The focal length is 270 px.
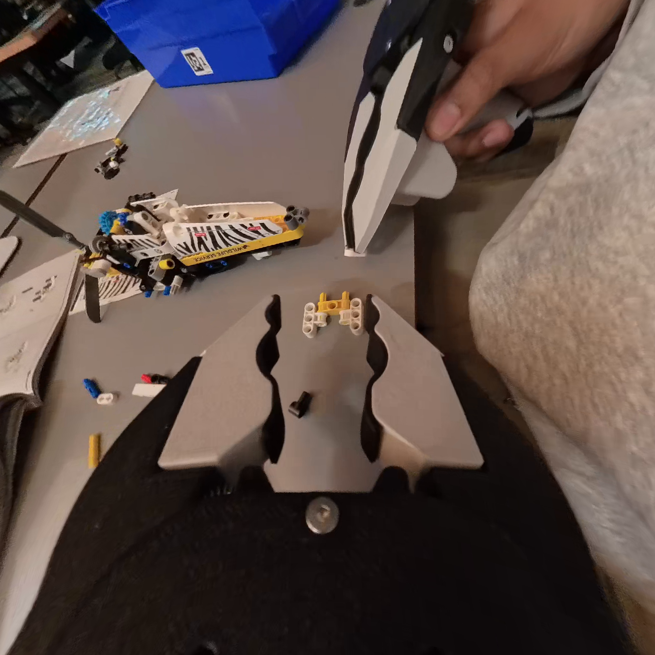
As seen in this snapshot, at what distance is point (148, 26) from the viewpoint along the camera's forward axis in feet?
1.23

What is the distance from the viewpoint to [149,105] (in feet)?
1.51

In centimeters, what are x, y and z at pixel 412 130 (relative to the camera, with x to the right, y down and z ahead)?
(4.3, -10.0, 13.9)

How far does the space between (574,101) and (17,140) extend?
5.32 metres

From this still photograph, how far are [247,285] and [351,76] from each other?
28.0 cm

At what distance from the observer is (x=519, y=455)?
6.4 cm

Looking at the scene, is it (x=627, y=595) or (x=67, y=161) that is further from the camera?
(x=67, y=161)

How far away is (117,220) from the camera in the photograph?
0.21m

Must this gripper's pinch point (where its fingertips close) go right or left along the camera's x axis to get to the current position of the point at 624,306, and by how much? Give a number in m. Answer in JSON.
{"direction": "right", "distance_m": 0.124}

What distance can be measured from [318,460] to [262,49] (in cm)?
45.6

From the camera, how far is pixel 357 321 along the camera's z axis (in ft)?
0.57

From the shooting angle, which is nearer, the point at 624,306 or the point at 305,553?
the point at 305,553

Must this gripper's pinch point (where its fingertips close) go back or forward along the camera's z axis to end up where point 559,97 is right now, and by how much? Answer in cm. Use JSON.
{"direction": "forward", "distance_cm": 3.0}

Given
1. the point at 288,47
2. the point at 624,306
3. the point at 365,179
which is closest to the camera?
the point at 624,306

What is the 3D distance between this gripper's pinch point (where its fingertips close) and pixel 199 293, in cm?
14.0

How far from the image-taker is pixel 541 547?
1.95 inches

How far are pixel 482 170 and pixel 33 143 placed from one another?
2.717 ft

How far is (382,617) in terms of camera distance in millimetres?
39

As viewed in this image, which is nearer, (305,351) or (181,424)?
(181,424)

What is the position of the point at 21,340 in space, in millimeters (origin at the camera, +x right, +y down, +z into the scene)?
(-306, 13, 275)

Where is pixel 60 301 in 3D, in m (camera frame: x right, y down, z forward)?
(-0.282, -0.027, 0.290)

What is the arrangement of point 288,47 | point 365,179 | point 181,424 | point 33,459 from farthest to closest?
point 288,47, point 33,459, point 365,179, point 181,424

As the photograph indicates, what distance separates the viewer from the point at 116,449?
0.07 meters

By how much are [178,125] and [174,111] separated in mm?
53

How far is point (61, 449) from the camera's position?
209 mm

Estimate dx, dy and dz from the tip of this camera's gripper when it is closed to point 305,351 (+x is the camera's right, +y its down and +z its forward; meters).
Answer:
(-0.015, 0.030, 0.031)

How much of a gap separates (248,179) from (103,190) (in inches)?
9.64
